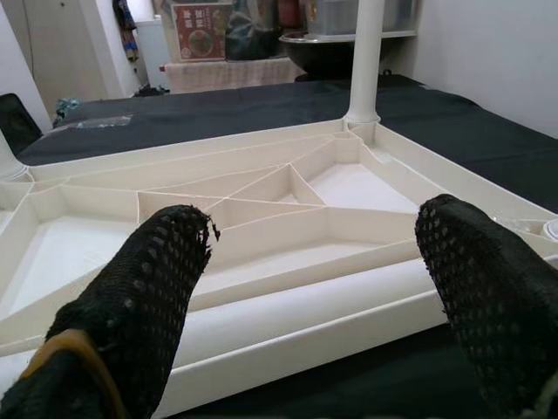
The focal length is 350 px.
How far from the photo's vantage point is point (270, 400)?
200 mm

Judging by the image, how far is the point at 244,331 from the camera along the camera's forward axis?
0.204 metres

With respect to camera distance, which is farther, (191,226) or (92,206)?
(92,206)

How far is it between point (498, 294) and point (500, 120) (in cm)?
64.2

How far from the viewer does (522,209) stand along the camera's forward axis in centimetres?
29.7

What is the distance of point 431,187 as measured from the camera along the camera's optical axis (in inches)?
13.80

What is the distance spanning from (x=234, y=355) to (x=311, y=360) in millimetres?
47

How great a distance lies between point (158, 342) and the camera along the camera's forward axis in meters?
0.068

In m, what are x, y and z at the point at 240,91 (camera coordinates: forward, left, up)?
(0.849, 0.095, 0.276)

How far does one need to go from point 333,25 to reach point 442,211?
3.080ft

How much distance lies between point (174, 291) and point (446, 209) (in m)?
0.067

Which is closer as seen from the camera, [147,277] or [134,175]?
[147,277]

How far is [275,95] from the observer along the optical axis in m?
0.808

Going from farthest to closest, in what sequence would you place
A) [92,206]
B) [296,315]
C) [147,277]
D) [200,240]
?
[92,206] > [296,315] > [200,240] > [147,277]

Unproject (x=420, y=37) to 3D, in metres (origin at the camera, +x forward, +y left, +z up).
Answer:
(0.873, -0.349, 0.418)

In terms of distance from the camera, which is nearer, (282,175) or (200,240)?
(200,240)

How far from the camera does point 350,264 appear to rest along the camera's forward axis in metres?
0.246

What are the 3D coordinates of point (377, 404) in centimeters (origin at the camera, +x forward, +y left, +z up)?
(19.9, -5.5, -11.1)

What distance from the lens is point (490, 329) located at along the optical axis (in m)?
0.068

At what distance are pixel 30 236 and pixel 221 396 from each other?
0.822 ft

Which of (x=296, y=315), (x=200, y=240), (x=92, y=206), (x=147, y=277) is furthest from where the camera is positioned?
(x=92, y=206)

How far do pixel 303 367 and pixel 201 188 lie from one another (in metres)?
0.219

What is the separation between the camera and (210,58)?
3.943 feet
